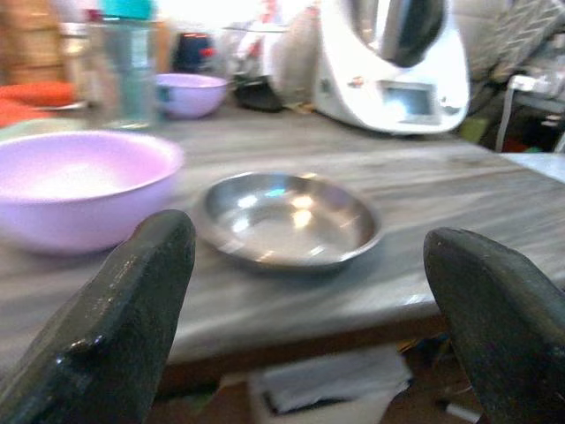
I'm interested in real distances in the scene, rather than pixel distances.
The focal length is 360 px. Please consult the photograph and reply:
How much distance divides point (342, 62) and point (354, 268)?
1.581 feet

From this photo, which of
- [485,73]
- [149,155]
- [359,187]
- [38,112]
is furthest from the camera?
[485,73]

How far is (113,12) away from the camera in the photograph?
0.472 m

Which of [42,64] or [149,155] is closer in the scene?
[149,155]

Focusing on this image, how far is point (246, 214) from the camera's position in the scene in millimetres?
335

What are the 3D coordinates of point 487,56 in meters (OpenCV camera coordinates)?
(0.492, -0.373, 0.862)

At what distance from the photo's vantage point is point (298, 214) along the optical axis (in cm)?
35.1

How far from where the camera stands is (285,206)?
355mm

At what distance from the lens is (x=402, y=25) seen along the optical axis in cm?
64.4

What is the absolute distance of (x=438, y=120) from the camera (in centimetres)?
67.5

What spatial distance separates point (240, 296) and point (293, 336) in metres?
0.045

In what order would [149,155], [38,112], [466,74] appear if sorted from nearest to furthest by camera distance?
[149,155] < [38,112] < [466,74]

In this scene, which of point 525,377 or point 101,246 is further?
point 101,246

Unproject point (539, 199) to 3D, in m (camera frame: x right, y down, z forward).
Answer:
(0.332, -0.016, 0.463)

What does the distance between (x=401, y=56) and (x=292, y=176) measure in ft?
1.467

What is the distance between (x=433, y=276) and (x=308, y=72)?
782 millimetres

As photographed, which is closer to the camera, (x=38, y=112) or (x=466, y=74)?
(x=38, y=112)

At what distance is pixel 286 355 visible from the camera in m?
0.245

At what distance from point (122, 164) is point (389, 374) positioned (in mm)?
728

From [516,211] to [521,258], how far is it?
0.411 m

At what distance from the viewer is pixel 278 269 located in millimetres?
259

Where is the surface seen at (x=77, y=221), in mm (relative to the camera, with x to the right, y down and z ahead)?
(-131, 6, 228)

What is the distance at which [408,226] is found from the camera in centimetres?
36.0
